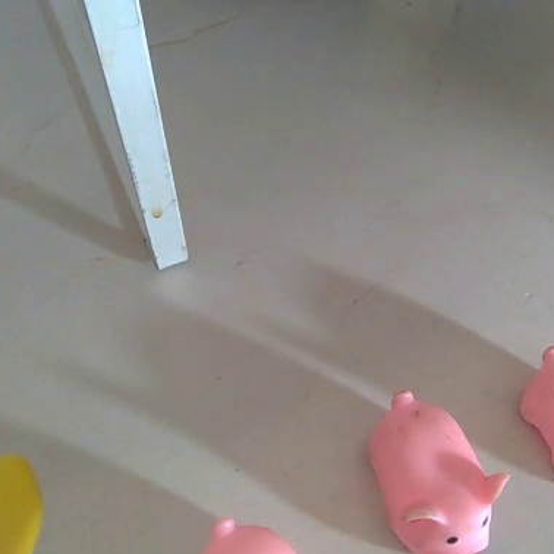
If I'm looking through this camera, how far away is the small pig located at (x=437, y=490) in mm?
158

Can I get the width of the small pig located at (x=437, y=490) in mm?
43

